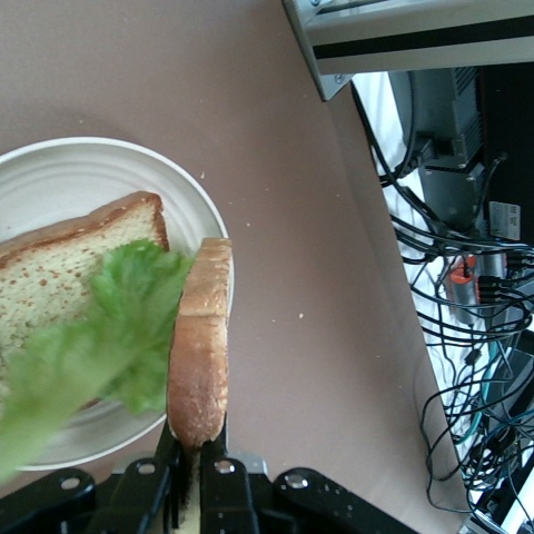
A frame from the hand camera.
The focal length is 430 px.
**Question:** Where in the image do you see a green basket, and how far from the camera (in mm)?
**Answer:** Not in frame.

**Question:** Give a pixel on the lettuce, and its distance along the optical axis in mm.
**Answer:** column 92, row 346, 224 mm

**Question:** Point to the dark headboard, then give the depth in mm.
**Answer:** Dark headboard not visible.

